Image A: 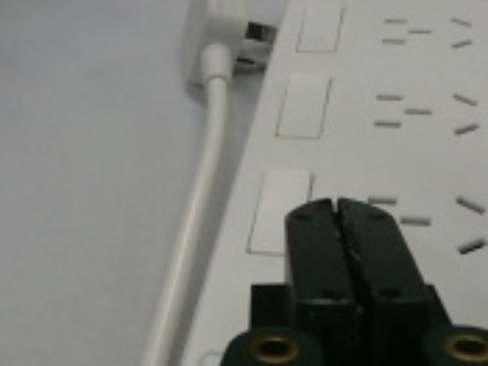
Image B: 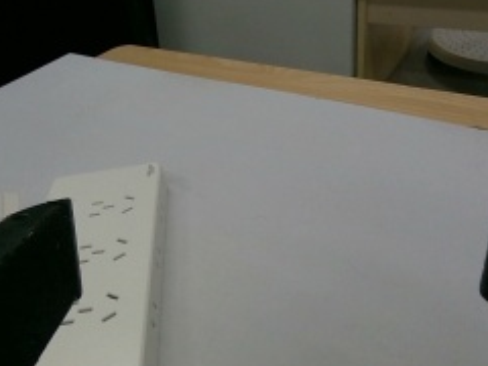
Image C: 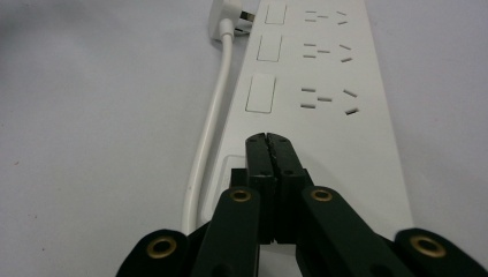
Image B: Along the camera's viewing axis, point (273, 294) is 26.2 centimeters out.
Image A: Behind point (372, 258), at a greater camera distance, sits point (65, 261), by 11.1 centimeters.
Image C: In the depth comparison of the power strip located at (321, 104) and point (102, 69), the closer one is the power strip located at (321, 104).
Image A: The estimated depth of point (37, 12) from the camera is 30.6 centimeters.
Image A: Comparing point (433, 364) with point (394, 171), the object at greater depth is point (394, 171).
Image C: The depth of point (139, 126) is 16.4 centimeters.
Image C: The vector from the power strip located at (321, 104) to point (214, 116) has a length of 6.1 centimeters.
